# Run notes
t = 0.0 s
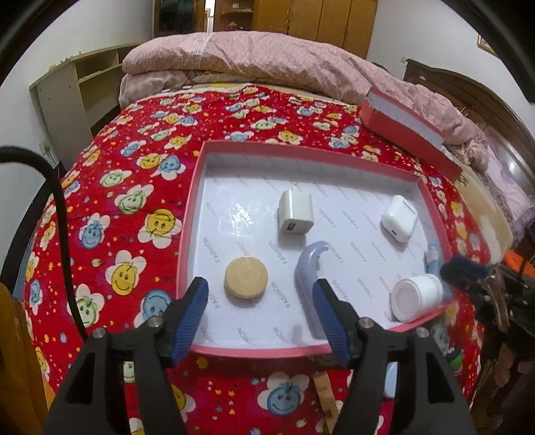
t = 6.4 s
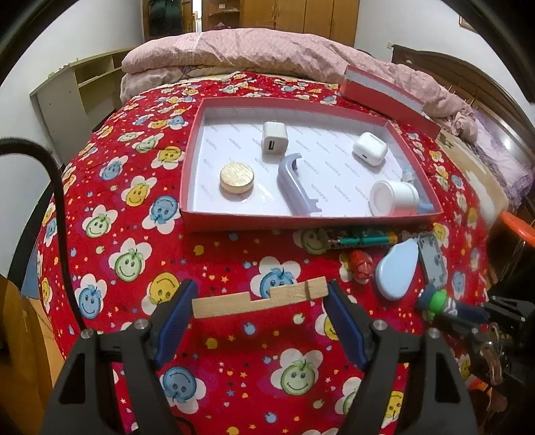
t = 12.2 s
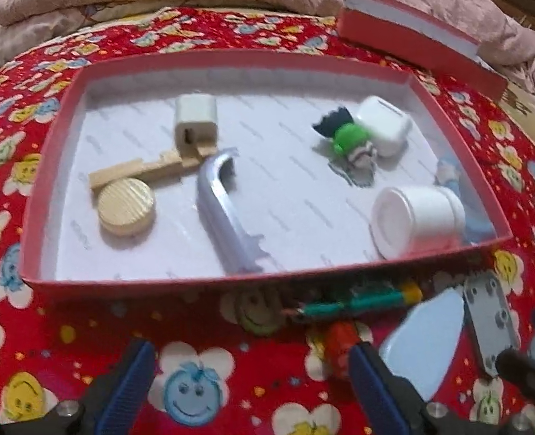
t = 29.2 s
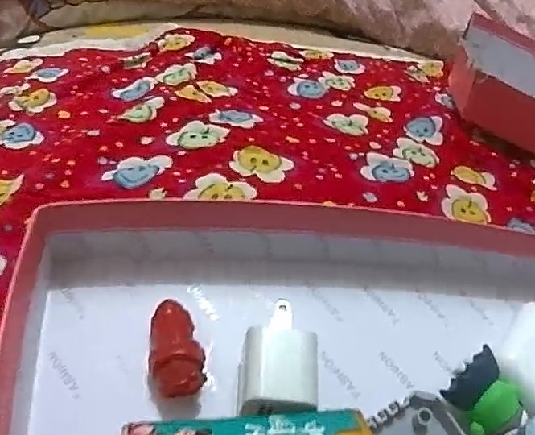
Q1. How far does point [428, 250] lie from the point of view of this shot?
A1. Approximately 22.4 centimeters

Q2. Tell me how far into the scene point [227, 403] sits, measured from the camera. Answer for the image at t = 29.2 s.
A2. Approximately 16.8 centimeters

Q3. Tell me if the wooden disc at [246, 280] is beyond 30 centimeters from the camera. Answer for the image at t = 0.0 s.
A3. Nope

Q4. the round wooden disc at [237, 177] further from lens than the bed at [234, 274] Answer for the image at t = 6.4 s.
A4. Yep

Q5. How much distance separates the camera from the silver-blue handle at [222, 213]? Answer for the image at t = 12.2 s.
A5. Approximately 15.0 centimeters

